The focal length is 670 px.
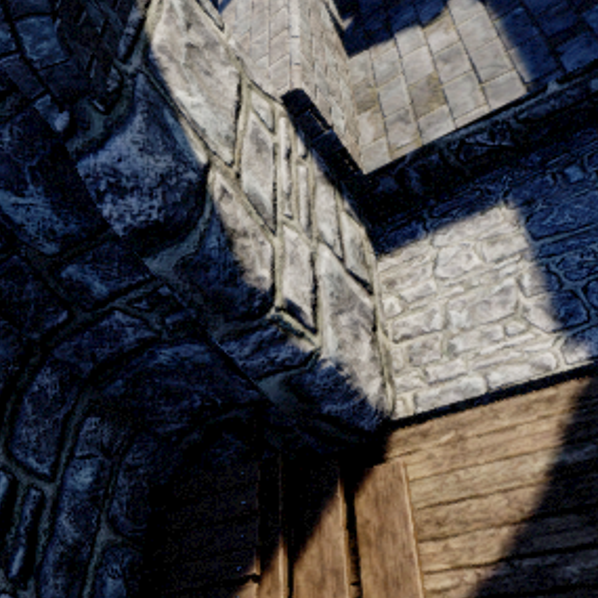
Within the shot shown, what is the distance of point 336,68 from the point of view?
6.46 meters

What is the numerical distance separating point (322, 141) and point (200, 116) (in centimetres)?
192

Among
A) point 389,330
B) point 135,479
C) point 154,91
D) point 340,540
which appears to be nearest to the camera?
point 154,91

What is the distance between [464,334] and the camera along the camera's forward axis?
193 inches

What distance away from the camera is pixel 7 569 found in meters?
3.34

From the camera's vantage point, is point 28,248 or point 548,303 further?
point 548,303

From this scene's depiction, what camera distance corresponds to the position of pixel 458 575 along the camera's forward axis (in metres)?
3.95

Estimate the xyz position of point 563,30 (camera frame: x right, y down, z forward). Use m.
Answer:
(1.92, -2.05, 5.57)

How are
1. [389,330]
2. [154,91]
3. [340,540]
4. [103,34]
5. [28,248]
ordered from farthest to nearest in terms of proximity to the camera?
[389,330]
[340,540]
[28,248]
[154,91]
[103,34]

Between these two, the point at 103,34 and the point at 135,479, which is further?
the point at 135,479

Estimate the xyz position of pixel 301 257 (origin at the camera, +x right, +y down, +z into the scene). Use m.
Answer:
(-0.03, -0.27, 4.24)

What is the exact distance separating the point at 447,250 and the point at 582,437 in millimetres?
1798

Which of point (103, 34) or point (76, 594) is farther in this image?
point (76, 594)

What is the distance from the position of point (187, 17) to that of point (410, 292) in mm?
2601

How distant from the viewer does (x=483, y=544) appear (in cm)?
399

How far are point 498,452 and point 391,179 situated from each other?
8.07 feet

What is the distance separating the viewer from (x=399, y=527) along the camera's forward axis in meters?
4.13

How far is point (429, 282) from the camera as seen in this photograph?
17.5 ft

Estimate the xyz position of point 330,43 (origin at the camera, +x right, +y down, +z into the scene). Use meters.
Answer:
(0.24, -2.51, 6.68)

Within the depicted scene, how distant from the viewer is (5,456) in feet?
11.7

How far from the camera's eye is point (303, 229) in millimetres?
4466

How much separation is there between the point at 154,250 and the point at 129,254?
0.43 meters

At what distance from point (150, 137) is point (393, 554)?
270 centimetres
